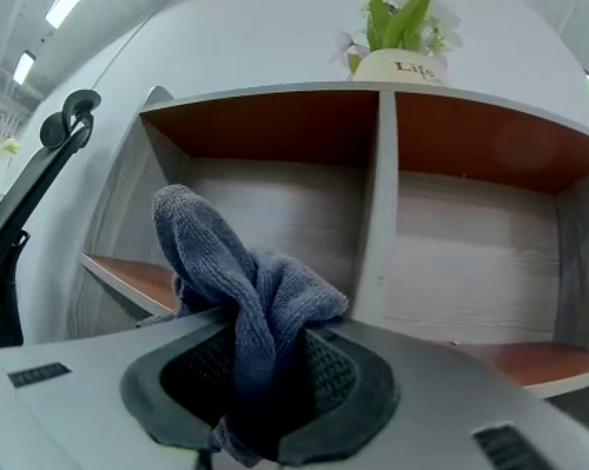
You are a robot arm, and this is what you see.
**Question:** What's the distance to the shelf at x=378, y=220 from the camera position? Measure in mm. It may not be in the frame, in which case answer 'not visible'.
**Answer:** Approximately 131 mm.

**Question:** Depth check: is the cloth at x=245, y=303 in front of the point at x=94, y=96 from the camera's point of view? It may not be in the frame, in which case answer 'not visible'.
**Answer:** Yes.

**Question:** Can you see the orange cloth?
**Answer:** No.

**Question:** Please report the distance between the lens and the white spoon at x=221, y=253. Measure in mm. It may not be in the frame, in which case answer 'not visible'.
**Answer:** not visible

